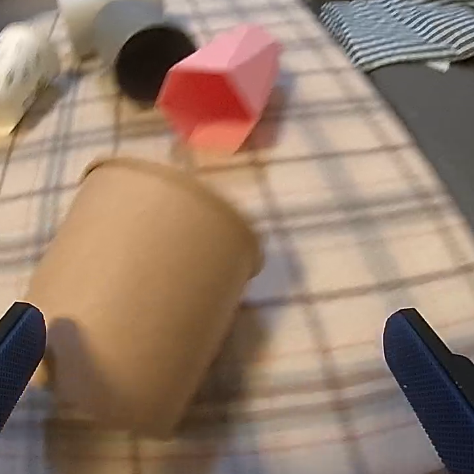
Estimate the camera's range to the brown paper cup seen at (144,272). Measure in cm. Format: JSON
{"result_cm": 13.0}
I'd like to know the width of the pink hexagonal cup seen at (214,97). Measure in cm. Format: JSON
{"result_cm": 5.9}
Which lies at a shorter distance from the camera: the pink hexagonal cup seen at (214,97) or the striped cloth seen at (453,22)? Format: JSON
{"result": "pink hexagonal cup"}
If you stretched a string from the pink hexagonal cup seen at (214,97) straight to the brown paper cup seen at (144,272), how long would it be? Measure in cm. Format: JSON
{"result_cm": 15.5}
